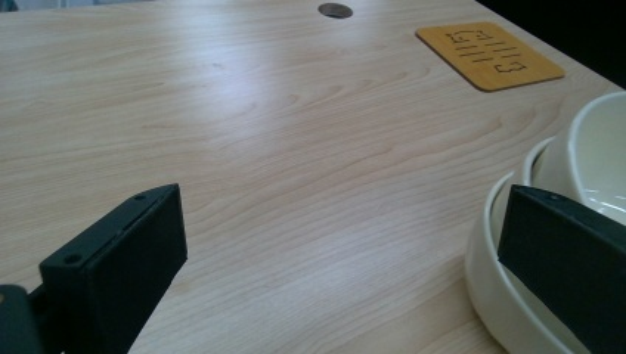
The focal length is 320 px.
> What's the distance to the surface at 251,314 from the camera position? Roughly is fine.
18 cm.
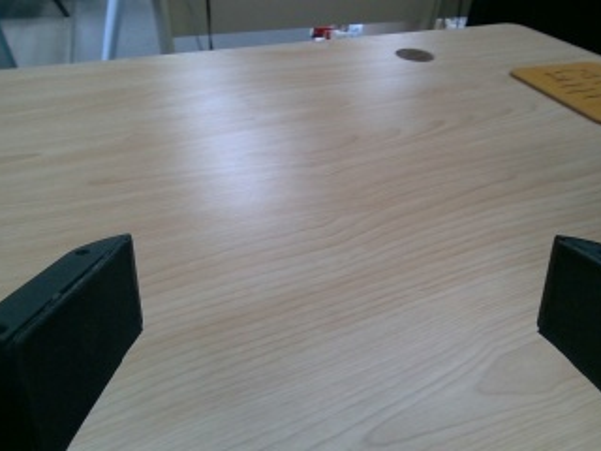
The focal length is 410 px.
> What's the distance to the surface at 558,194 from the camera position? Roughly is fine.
30 cm.
